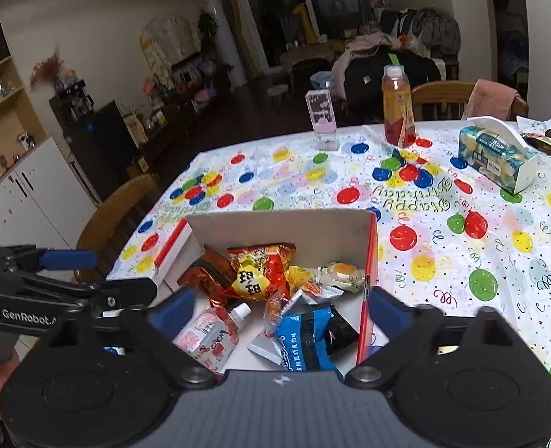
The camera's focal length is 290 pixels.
Operator: When you look at this photo, can you tell me which of the two, pixel column 201, row 38 or pixel column 214, row 331, is positioned farther away from the camera that took it? Reply in plain English.
Robot: Pixel column 201, row 38 is the farther one.
Operator: Say the depth of pixel column 62, row 139. Reply in plain English.
Robot: Close to 1.976m.
Operator: Which one is more distant from the lens: pixel column 171, row 81 or pixel column 240, row 317? Reply in plain English.
Robot: I'd go with pixel column 171, row 81.
Operator: Report the depth value at pixel column 452, row 267. Reply in plain English.
Robot: About 0.349m.
Operator: Where along the depth axis is pixel column 244, row 263, counting from the camera? Reply in plain English.
Robot: Looks like 0.380m.
Operator: How much is the distance from pixel column 244, row 263 to pixel column 240, row 317? Reply in plain English.
Robot: ~0.072m
Operator: Estimate how far pixel column 214, row 331 lies from pixel column 201, row 38 in the physical scene. Reply in plain English.
Robot: It's about 4.801m.
